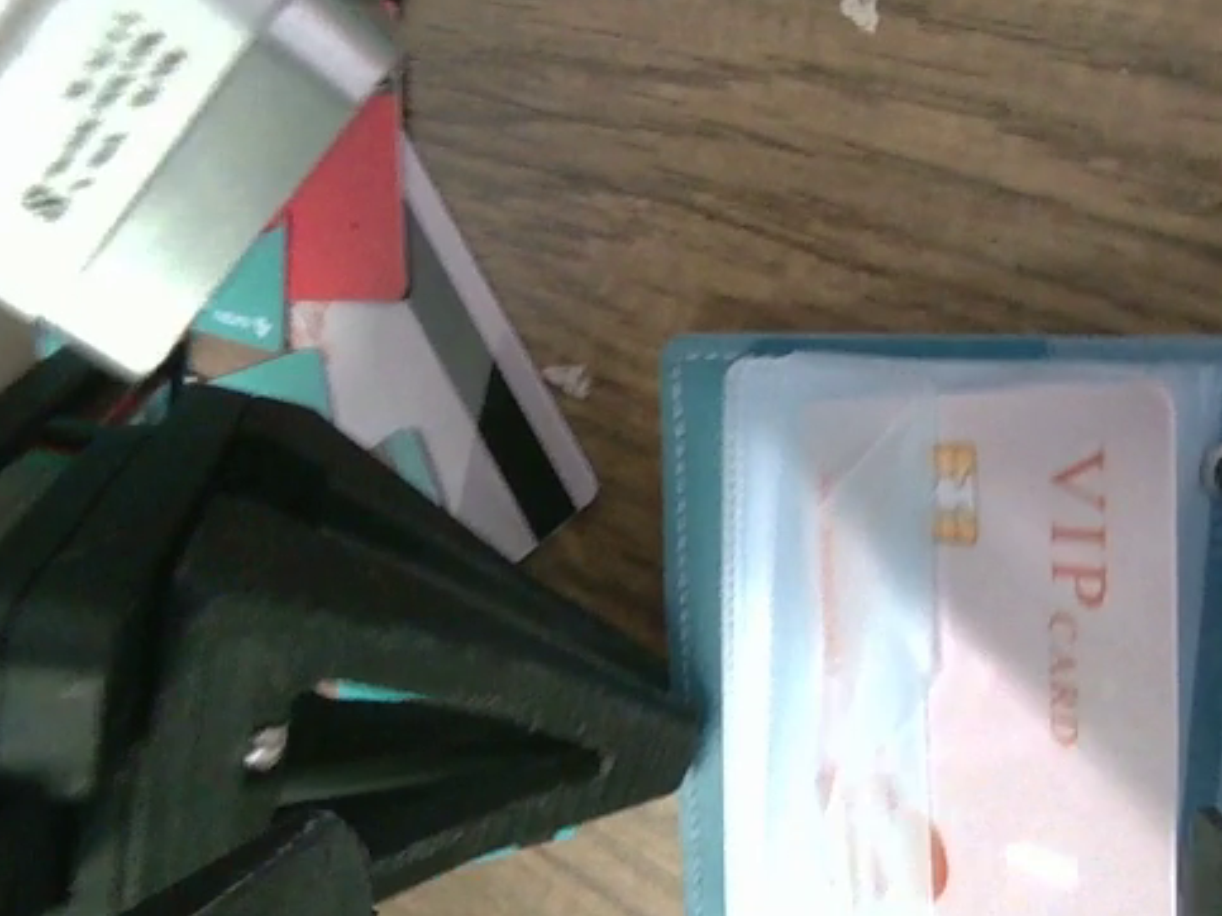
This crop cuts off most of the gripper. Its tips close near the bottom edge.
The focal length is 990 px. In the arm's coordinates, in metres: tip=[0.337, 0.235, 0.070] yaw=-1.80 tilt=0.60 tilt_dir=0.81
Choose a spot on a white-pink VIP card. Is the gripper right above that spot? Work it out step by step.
White-pink VIP card: pixel (1043, 669)
Going straight down, the gripper lands at: (910, 758)
Gap right in the picture ≈ 0.017 m
Gap up in the picture ≈ 0.015 m
Picture right, in the arm's axes = (cos(yaw), sin(yaw)) = (cos(-1.80), sin(-1.80)) = (-0.227, -0.974)
Picture up, in the arm's axes = (-sin(yaw), cos(yaw)) = (0.974, -0.227)
Move = gap right * picture right + gap up * picture up = 0.017 * (-0.227, -0.974) + 0.015 * (0.974, -0.227) = (0.011, -0.020) m
Target = tip + move = (0.337, 0.235) + (0.011, -0.020) = (0.348, 0.215) m
Distance to move = sqrt(0.011^2 + (-0.020)^2) = 0.023 m
Lined up (within 0.02 m)? 0.023 >= 0.02, so no
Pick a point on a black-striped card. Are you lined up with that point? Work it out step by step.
Black-striped card: pixel (487, 416)
Going straight down, the gripper lands at: (910, 758)
Gap right in the picture ≈ -0.093 m
Gap up in the picture ≈ 0.040 m
Picture right, in the arm's axes = (cos(yaw), sin(yaw)) = (cos(-1.80), sin(-1.80)) = (-0.227, -0.974)
Picture up, in the arm's axes = (-sin(yaw), cos(yaw)) = (0.974, -0.227)
Move = gap right * picture right + gap up * picture up = -0.093 * (-0.227, -0.974) + 0.040 * (0.974, -0.227) = (0.060, 0.082) m
Target = tip + move = (0.337, 0.235) + (0.060, 0.082) = (0.397, 0.317) m
Distance to move = sqrt(0.060^2 + 0.082^2) = 0.102 m
Lined up (within 0.02 m)? 0.102 >= 0.02, so no
